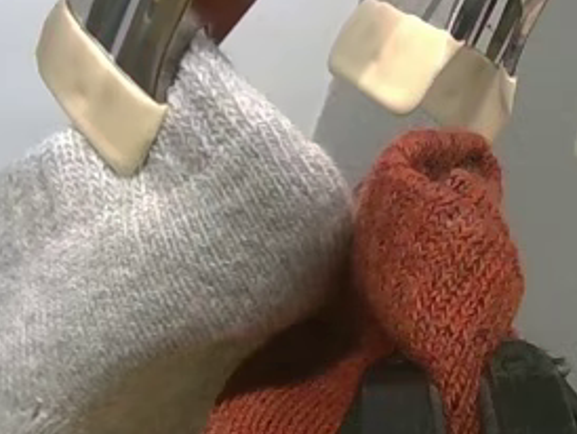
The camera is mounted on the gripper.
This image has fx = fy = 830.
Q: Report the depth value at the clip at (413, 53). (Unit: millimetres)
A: 110 millimetres
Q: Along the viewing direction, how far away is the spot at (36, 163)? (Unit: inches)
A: 3.9 inches
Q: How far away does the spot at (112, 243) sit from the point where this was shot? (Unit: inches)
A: 3.8 inches
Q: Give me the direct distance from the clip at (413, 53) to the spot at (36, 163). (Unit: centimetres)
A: 4.8 centimetres
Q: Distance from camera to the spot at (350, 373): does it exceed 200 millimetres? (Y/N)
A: N
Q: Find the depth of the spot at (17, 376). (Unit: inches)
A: 3.9 inches
